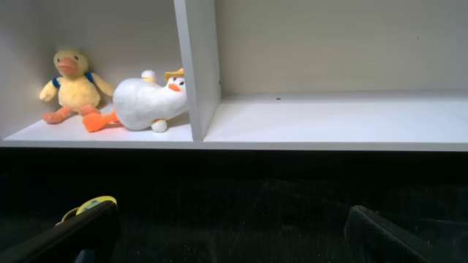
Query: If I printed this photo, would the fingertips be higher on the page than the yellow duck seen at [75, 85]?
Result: Nope.
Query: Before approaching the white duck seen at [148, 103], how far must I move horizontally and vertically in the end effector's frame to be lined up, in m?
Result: Move the gripper 0.121 m to the left and 0.046 m down.
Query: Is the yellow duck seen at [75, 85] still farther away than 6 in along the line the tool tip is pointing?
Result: yep
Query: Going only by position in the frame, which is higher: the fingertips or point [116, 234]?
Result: In the frame, the fingertips appear higher than point [116, 234].
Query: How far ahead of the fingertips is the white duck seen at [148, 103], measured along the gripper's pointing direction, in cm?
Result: Estimated 23.7 cm.
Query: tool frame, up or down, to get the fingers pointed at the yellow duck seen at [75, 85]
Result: The gripper should go down.
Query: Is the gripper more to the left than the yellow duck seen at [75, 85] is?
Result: nope
